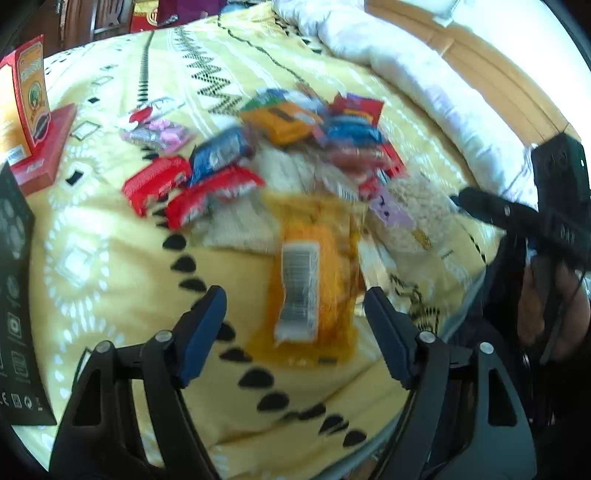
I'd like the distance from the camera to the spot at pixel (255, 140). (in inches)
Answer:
about 8.1 in
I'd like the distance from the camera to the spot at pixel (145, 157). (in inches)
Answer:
about 7.4 in
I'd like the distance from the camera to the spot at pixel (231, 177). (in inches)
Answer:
about 6.6 in
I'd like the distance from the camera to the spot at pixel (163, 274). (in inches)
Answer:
about 5.4 in
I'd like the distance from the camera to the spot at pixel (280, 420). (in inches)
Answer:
about 4.0 in
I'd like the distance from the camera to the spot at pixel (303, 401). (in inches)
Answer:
about 4.3 in
